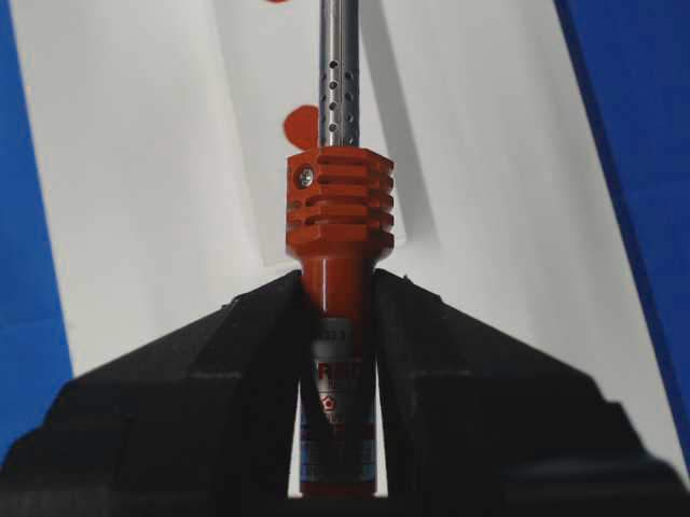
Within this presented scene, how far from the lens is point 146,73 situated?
11.42 inches

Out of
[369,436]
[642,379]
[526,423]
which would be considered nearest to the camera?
[526,423]

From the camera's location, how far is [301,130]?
27.1 centimetres

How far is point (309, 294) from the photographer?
0.149 meters

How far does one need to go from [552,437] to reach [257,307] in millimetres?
58

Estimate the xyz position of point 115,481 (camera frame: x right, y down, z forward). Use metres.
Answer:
(-0.021, 0.020, 0.066)

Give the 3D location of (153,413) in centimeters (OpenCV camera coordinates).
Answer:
(-2.0, 1.6, 7.6)

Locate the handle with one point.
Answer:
[336,215]

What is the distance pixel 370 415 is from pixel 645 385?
16.4cm

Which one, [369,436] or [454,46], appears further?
[454,46]

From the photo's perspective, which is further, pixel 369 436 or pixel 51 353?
pixel 51 353

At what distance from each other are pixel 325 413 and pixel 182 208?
159 millimetres

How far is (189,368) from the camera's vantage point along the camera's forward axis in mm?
87

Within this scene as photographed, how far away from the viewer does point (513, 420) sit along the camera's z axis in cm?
7.5

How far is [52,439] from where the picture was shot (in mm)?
71

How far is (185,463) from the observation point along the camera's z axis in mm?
68

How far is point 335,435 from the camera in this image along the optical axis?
0.142 m

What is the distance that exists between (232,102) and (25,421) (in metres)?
0.150
